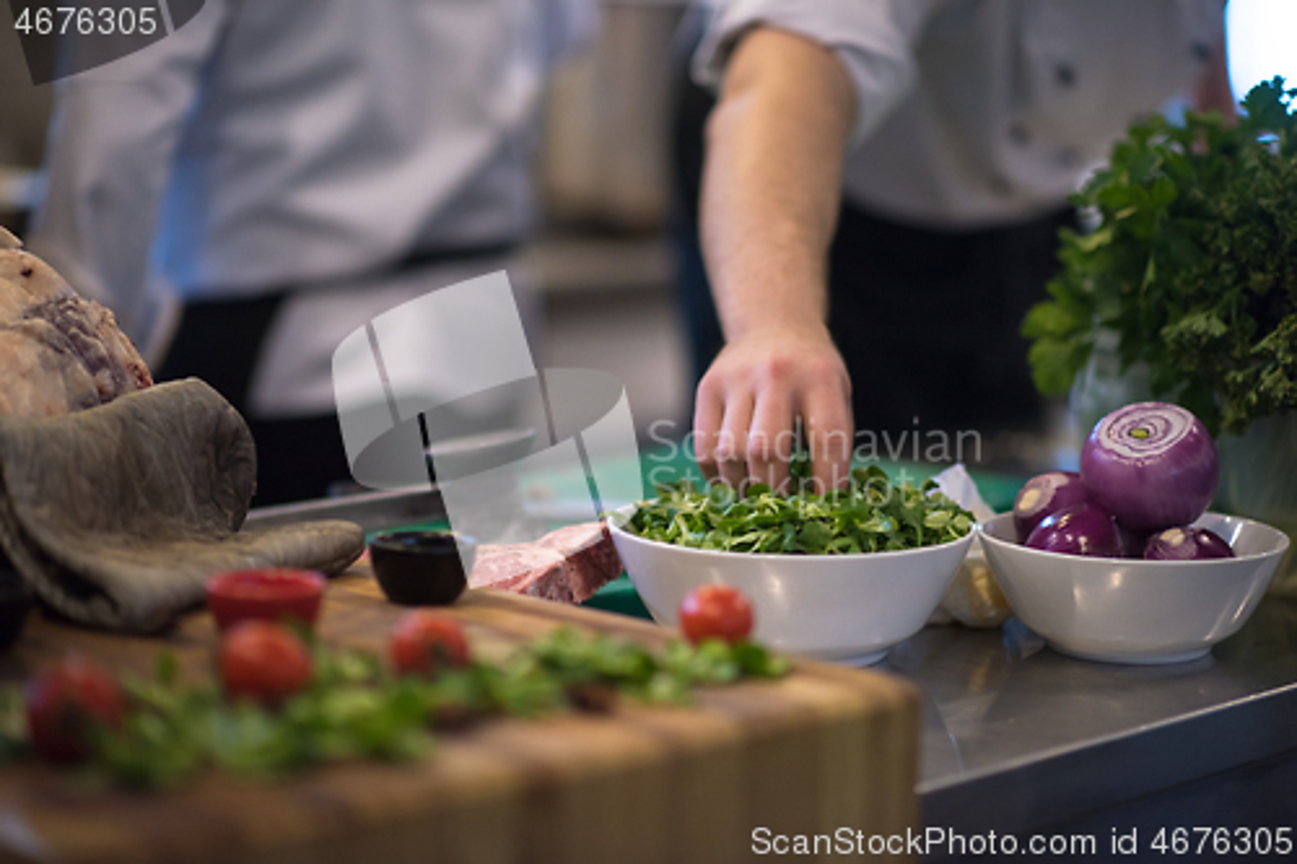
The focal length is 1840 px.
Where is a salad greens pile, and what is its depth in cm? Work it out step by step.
Location: (802, 517)
Opposite edges: (629, 522), (971, 517)
Apparent size = √((971 - 629)² + (522 - 517)²) = 342 px
True size ≈ 19.0 cm
Depth = focal length · true size / apparent size = 1840 · 19.0 / 342 = 102.2 cm
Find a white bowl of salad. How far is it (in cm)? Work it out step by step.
Location: (802, 559)
Opposite edges: (618, 548), (958, 566)
Apparent size = √((958 - 618)² + (566 - 548)²) = 340 px
True size ≈ 18.6 cm
Depth = focal length · true size / apparent size = 1840 · 18.6 / 340 = 100.7 cm
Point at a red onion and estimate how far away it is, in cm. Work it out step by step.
Location: (1150, 465)
Opposite edges: (1082, 447), (1215, 483)
Apparent size = √((1215 - 1082)² + (483 - 447)²) = 138 px
True size ≈ 7.8 cm
Depth = focal length · true size / apparent size = 1840 · 7.8 / 138 = 104.0 cm
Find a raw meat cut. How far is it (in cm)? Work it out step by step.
Location: (551, 564)
Opposite edges: (470, 574), (618, 559)
Apparent size = √((618 - 470)² + (574 - 559)²) = 149 px
True size ≈ 8.7 cm
Depth = focal length · true size / apparent size = 1840 · 8.7 / 149 = 107.4 cm
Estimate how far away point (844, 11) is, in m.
1.441
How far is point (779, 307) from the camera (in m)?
1.236
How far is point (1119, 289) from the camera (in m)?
1.255
